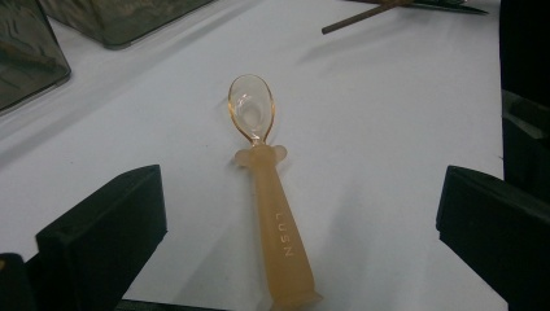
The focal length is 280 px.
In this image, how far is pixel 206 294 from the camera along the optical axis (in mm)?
112

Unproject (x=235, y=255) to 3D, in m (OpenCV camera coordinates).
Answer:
(-0.017, 0.044, 0.124)

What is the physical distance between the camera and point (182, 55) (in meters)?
0.206

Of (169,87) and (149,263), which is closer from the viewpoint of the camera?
(149,263)

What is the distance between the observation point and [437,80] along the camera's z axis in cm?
24.0

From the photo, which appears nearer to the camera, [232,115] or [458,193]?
[458,193]

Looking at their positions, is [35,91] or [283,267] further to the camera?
[35,91]

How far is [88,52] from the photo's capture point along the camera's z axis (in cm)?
19.1

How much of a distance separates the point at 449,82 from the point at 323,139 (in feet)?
0.478

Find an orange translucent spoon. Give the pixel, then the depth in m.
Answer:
(270, 200), 0.126 m

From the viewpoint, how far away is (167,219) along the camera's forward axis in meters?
0.129

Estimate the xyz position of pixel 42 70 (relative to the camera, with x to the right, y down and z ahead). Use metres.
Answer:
(-0.130, -0.048, 0.156)

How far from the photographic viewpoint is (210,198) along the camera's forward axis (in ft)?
0.456

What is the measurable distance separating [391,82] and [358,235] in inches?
5.60

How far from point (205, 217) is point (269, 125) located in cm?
6.9

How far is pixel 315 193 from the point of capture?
0.493 ft

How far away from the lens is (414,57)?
0.259 metres

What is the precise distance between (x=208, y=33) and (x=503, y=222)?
0.230 meters
